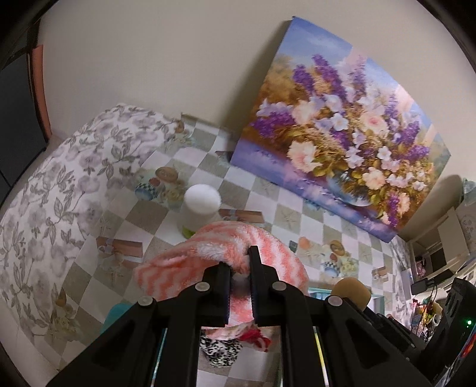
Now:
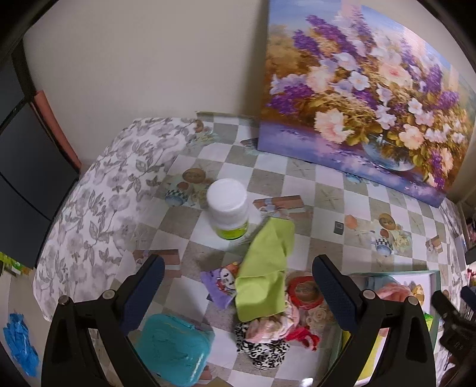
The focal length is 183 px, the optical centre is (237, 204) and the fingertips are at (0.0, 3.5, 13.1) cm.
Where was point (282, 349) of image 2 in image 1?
[236, 348]
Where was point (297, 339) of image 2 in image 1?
[249, 340]
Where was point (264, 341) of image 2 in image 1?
[222, 338]
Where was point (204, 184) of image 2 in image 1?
[175, 184]
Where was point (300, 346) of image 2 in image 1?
[251, 347]
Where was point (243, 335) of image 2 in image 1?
[203, 332]
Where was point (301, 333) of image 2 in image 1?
[254, 335]
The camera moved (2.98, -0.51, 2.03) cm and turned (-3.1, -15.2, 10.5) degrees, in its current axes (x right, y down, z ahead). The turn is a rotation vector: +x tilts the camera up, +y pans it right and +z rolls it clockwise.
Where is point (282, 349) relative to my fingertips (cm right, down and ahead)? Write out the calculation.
Same point in image 1: (236, 348)
Lens distortion: too large to triangulate
Estimated depth: about 18.5 cm
Right of the camera: about 6.1 cm
Down from the camera: about 19.6 cm
Offset = (right, down, depth) - fingertips = (6.1, 19.6, 18.5) - (0.0, 3.5, 13.1) = (6.1, 16.1, 5.4) cm
Between the fingers? no
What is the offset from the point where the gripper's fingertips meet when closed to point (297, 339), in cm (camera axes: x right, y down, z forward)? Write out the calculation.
Same point in image 1: (249, 340)
Lens distortion: too large to triangulate
Estimated depth: about 19.1 cm
Right of the camera: about 8.2 cm
Down from the camera: about 18.5 cm
Offset = (right, down, depth) - fingertips = (8.2, 18.5, 19.1) - (0.0, 3.5, 13.1) = (8.2, 15.0, 6.0) cm
Between the fingers? no
